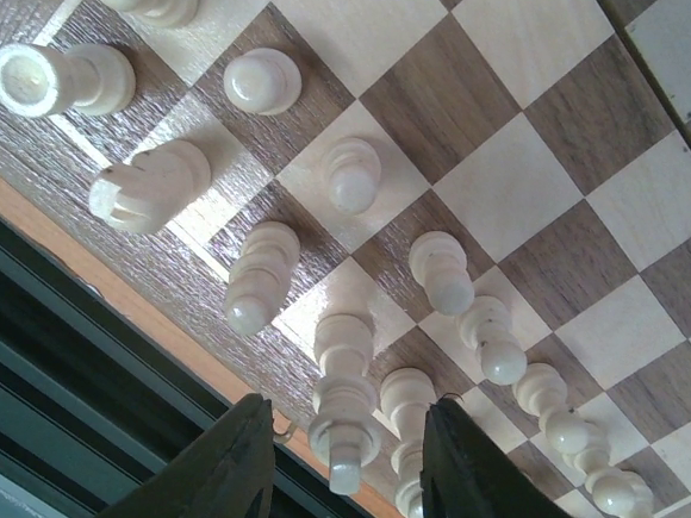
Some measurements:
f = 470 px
Prompt: Next: point (524, 411) or point (626, 27), which is closer to the camera? Tell me briefly.
Response: Point (626, 27), it seems.

Prompt: Give the 3D distance separating point (635, 269) and point (554, 52). (in centimetres) Tell me briefly.
Response: About 6.7 centimeters.

Prompt: Find how much deeper point (138, 473) is than point (602, 2) in this image. (in centimetres) Tell me briefly.
Response: Point (138, 473) sits 9.0 centimeters further back.

Prompt: Estimate the true distance between point (524, 411) and point (195, 99). (in centimetres) Tell me briefly.
Response: 14.0 centimeters

